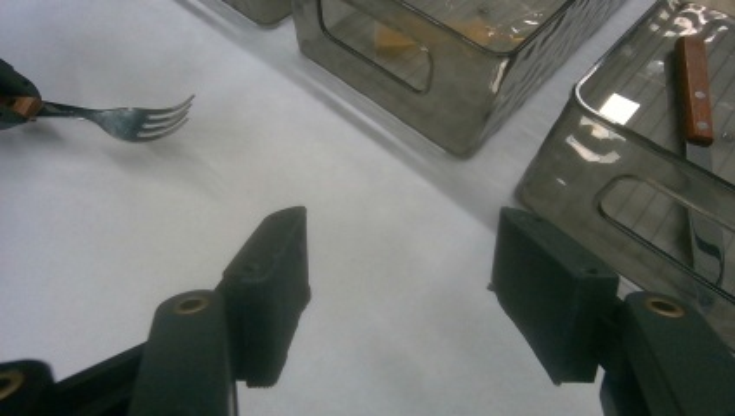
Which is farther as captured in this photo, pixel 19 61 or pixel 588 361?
pixel 19 61

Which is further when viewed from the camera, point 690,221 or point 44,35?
point 44,35

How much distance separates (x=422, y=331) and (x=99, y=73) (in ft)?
0.906

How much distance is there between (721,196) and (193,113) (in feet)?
0.880

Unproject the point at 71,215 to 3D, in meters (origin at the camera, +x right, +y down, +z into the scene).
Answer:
(-0.163, 0.004, 0.206)

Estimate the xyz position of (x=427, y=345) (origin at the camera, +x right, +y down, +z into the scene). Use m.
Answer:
(0.028, 0.064, 0.176)

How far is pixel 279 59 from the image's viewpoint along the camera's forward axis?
269mm

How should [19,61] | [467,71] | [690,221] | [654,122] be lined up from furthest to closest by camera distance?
[19,61] > [654,122] > [690,221] > [467,71]

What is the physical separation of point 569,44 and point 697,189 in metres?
0.142

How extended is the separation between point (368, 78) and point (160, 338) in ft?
0.673

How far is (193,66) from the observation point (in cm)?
26.6

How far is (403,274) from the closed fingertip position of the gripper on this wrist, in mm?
85

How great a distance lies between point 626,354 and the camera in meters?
0.063

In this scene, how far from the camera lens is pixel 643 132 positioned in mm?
236

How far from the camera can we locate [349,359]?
0.565 ft

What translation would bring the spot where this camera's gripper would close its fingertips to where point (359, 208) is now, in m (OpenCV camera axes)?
(-0.013, -0.006, 0.098)

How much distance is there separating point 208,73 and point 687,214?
0.310 m

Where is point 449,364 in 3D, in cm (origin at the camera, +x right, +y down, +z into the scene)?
(3.8, 7.2, 17.2)

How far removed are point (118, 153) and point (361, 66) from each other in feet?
0.515

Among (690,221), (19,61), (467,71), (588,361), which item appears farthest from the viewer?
(19,61)

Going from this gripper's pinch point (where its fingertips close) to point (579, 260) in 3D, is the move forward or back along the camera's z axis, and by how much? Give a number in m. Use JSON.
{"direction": "back", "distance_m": 0.039}

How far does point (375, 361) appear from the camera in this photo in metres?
0.172

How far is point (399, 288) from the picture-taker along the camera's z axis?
188 mm

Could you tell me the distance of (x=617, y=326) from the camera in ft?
0.218

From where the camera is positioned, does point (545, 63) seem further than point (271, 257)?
Yes

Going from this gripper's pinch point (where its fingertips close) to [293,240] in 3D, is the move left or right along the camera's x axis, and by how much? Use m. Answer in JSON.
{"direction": "left", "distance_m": 0.025}

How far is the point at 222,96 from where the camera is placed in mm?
252
